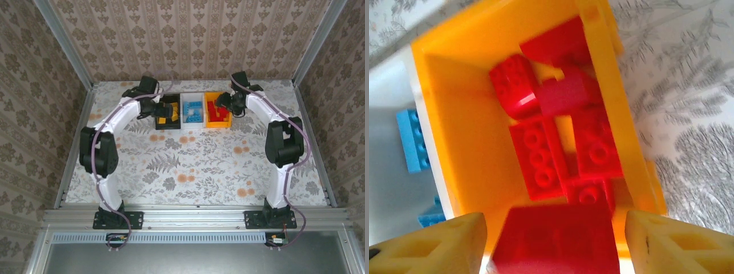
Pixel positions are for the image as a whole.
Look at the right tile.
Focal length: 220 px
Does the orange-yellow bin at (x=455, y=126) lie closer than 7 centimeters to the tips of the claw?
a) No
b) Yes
a) No
